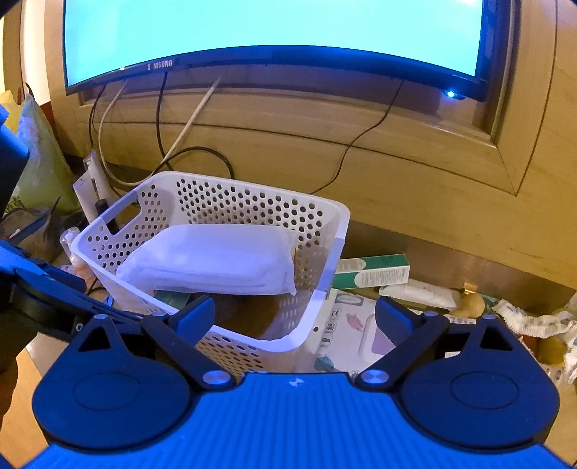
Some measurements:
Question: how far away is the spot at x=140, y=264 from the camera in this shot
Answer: approximately 9.4 inches

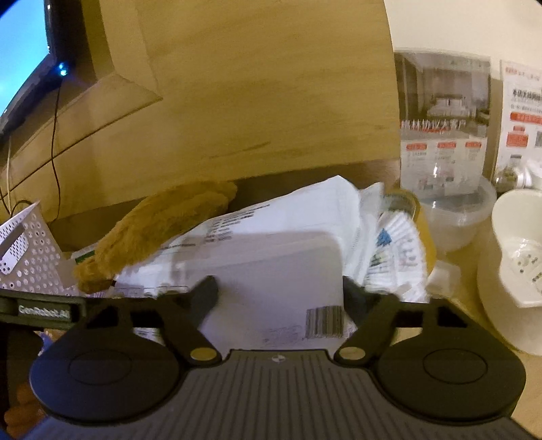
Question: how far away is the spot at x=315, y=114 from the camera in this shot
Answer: approximately 9.3 inches

